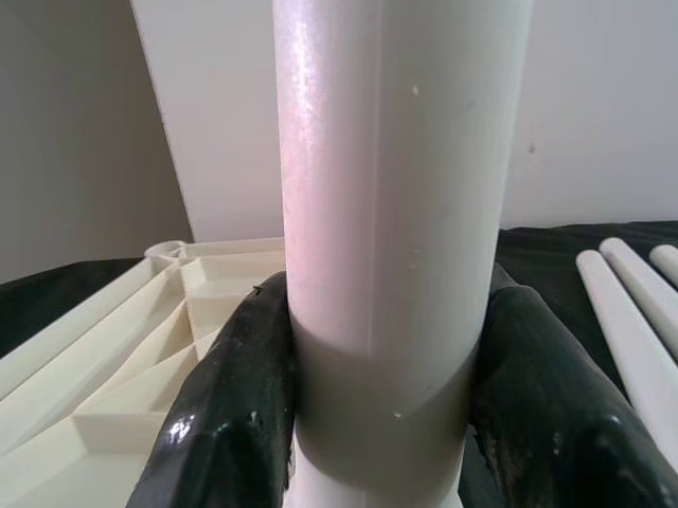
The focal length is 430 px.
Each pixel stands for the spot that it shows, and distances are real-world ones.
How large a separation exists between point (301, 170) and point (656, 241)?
0.55m

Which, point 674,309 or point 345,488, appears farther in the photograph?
point 674,309

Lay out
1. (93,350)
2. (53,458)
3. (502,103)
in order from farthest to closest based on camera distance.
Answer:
(93,350) > (53,458) > (502,103)

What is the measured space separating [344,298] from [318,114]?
0.088 feet

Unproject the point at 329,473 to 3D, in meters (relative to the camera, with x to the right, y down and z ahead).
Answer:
(-0.001, 0.041, 0.078)

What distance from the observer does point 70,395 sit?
1.067ft

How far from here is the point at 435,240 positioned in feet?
0.20

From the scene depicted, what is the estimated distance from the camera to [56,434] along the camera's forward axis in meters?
0.28

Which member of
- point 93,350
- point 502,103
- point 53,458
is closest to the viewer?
point 502,103

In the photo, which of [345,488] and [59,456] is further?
[59,456]

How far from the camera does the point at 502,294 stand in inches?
2.88

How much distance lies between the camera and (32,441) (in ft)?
0.88

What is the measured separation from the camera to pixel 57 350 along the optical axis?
0.39m

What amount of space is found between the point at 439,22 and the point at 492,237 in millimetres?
32

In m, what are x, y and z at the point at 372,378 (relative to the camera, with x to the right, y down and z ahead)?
(0.006, 0.020, 0.067)

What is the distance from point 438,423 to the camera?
7.1 centimetres

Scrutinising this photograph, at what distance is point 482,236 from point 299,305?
0.101 feet

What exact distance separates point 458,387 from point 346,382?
19 millimetres

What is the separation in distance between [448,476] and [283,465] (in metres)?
0.03

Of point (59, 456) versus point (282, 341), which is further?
point (59, 456)

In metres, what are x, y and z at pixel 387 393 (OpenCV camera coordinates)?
(0.008, 0.023, 0.068)

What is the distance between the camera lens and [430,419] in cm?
7.0

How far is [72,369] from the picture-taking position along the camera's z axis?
34.9 centimetres
